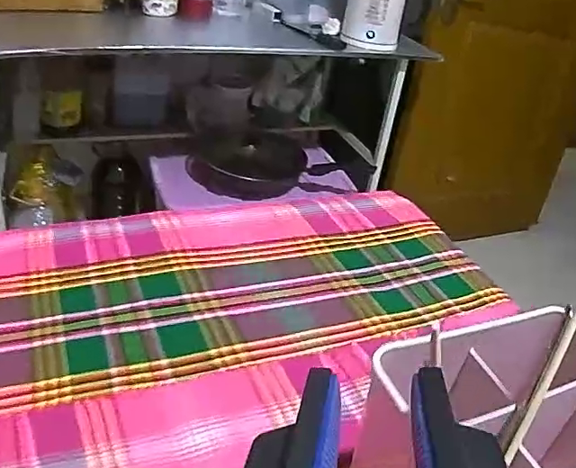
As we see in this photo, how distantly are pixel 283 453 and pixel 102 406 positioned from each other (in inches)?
13.00

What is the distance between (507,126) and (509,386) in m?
1.63

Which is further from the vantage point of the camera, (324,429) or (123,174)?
(123,174)

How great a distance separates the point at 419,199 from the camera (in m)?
1.77

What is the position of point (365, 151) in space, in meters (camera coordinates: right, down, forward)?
(0.224, -0.241, 1.594)

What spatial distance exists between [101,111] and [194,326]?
1.17m

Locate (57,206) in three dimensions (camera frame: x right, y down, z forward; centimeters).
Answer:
(-66.7, -7.9, 149.2)

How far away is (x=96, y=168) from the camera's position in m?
1.60

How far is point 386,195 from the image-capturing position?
0.73 metres

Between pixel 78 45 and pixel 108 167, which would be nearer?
pixel 78 45

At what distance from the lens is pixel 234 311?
19.21 inches

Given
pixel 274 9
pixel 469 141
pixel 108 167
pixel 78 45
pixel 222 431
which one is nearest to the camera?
pixel 222 431

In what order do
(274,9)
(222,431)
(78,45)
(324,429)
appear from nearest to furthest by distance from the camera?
(324,429) < (222,431) < (78,45) < (274,9)

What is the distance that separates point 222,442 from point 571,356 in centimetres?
24.5

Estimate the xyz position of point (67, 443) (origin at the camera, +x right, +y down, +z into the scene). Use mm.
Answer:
(-160, 144, 350)

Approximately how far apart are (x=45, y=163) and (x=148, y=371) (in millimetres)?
1289

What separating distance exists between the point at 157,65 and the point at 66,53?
45.8cm

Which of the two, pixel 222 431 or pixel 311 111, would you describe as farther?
pixel 311 111

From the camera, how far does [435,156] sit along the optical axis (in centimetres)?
169.9

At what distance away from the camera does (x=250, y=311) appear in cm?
49.0

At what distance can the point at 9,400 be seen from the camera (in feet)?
1.21

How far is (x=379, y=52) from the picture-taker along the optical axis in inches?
50.55

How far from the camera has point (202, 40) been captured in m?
1.19
